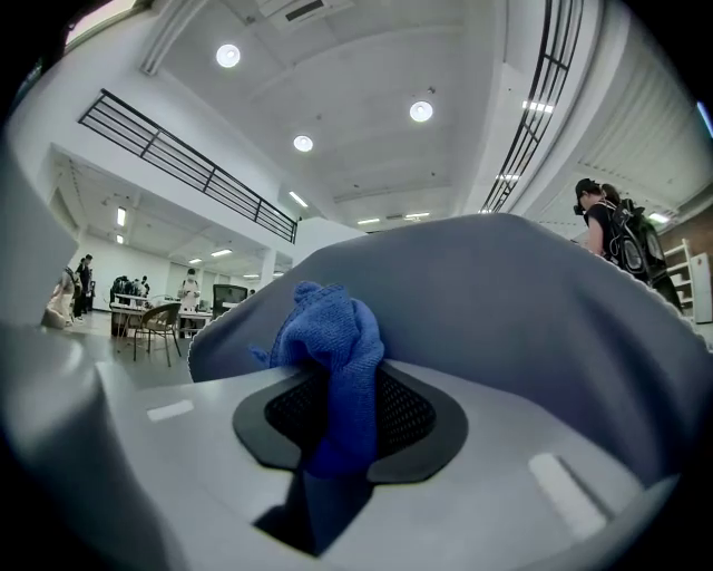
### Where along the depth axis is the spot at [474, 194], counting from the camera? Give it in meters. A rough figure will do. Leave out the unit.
5.0

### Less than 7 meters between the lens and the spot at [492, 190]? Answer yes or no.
Yes.

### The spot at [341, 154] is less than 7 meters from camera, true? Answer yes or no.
Yes.

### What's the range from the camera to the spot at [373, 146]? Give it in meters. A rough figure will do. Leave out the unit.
4.7

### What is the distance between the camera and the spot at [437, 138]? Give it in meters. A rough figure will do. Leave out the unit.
4.0

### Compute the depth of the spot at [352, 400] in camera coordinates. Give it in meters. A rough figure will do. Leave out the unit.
0.1

